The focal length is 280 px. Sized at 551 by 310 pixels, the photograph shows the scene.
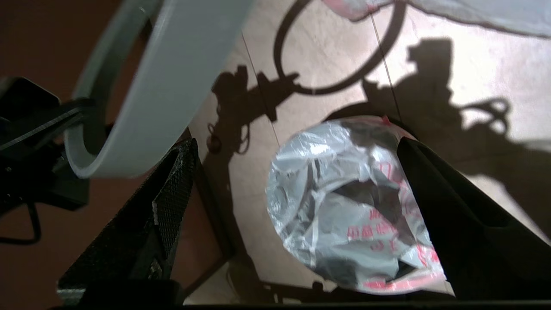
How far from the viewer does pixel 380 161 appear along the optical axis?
1.187 ft

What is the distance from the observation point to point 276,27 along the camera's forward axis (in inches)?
26.52

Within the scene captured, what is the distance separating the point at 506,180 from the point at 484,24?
11.30 inches

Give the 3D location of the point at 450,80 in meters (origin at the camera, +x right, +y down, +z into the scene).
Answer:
(0.334, -0.139, 0.523)

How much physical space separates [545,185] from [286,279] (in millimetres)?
667

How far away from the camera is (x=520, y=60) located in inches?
18.34

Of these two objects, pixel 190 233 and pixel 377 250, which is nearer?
pixel 377 250

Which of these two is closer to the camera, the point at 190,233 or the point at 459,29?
the point at 459,29

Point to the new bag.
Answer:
(348,206)

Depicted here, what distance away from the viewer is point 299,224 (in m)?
0.46

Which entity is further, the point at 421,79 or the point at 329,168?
the point at 421,79

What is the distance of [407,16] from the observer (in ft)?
1.74

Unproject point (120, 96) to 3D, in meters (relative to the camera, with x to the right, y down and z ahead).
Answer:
(-0.416, -0.155, 0.748)

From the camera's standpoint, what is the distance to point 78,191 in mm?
263

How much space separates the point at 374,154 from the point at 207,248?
689 millimetres

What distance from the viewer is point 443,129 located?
0.55 metres

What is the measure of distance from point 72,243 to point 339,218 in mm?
556

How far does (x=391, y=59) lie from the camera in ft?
1.85
